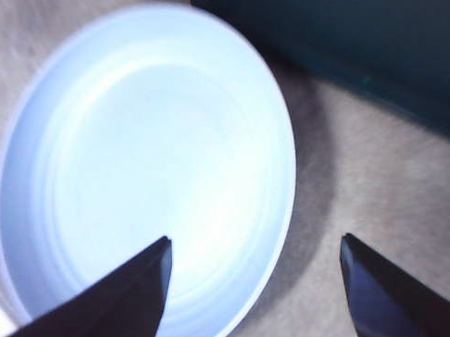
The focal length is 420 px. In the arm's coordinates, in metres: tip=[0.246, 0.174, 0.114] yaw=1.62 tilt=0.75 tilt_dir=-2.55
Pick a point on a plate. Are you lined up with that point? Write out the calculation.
Plate: pixel (138, 168)
Spot straight below the gripper: (338, 252)
Gap right in the picture ≈ -0.123 m
Gap up in the picture ≈ 0.050 m
Picture right, in the arm's axes = (cos(yaw), sin(yaw)) = (cos(1.62), sin(1.62)) = (-0.049, 0.999)
Picture up, in the arm's axes = (-sin(yaw), cos(yaw)) = (-0.999, -0.049)
Move = gap right · picture right + gap up · picture up = -0.123 · (-0.049, 0.999) + 0.050 · (-0.999, -0.049) = (-0.044, -0.125) m
Goal = tip + move = (0.246, 0.174) + (-0.044, -0.125) = (0.202, 0.049) m
Distance to move = √((-0.044)² + (-0.125)²) = 0.133 m
Lined up (within 0.02 m)? 0.133 ≥ 0.02, so no
